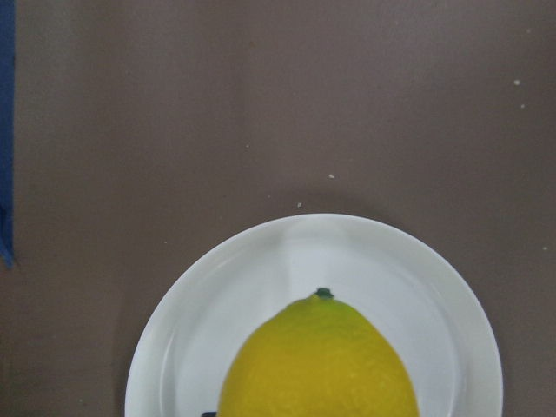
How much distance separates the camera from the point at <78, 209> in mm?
200
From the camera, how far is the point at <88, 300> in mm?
201
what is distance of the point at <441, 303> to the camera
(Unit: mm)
209
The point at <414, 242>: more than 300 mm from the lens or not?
nope
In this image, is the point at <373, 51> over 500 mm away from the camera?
nope
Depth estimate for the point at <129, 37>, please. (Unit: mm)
201
